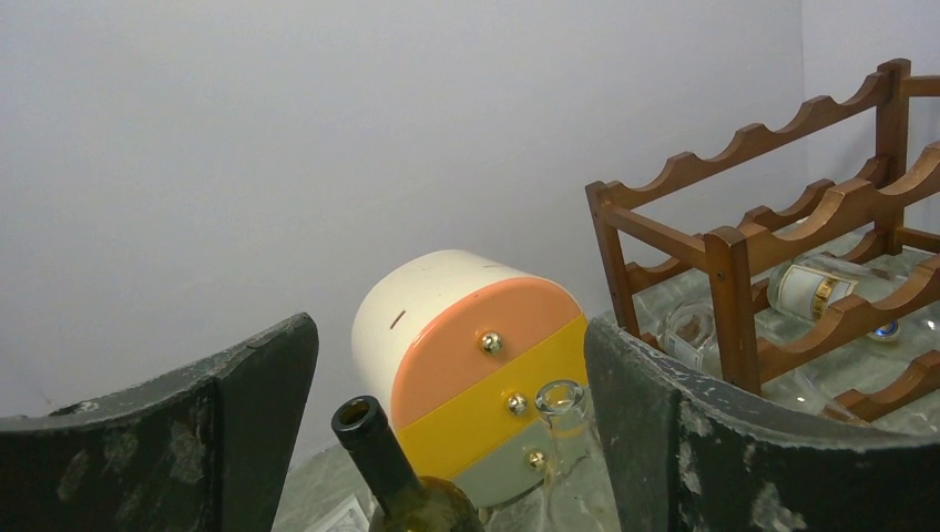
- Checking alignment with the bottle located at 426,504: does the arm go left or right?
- left
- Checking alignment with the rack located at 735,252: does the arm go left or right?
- right
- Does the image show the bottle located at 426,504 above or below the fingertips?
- below
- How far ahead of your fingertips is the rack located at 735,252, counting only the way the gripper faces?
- 15.3 centimeters
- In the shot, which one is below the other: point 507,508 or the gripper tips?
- point 507,508
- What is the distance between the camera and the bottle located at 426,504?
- 29.5 centimeters
